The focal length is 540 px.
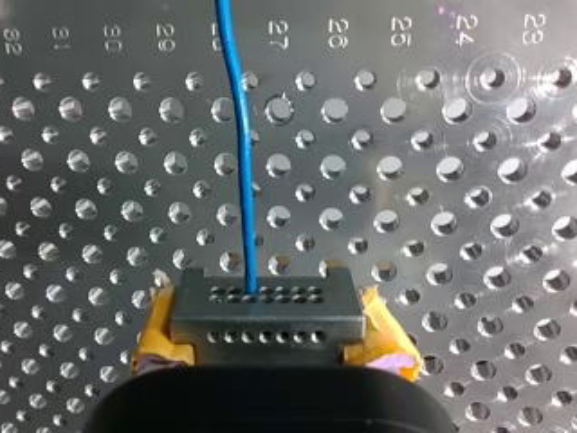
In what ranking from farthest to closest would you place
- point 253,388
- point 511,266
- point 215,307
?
point 511,266 > point 215,307 > point 253,388

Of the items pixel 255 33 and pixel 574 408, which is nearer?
pixel 255 33

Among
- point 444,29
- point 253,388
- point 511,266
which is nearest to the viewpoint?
point 253,388

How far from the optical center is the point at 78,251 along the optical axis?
226 millimetres

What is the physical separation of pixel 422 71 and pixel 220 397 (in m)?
0.14

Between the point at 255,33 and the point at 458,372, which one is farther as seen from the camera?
the point at 458,372

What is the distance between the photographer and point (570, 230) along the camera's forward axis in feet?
0.64

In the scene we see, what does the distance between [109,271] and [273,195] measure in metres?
0.08

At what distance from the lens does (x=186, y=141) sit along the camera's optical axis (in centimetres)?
20.3

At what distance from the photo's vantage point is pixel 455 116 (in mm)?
188

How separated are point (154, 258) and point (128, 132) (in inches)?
2.07

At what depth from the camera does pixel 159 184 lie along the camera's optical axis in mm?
211

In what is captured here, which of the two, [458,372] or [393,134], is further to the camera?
[458,372]

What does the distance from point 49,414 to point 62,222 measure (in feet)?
0.34

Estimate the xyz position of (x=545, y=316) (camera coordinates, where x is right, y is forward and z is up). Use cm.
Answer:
(9.5, 20.7, -3.7)

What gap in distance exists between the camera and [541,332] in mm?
211

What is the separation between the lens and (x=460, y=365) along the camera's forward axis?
0.719 ft

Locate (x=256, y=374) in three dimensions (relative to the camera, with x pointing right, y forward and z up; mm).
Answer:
(-5, 82, -24)

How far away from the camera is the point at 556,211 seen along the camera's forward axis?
0.635 ft

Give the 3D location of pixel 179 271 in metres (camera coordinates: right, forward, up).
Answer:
(-0.045, 0.223, -0.023)

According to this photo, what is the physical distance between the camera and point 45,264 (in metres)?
0.23

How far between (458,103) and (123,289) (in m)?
0.15

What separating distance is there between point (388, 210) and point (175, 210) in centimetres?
8.3
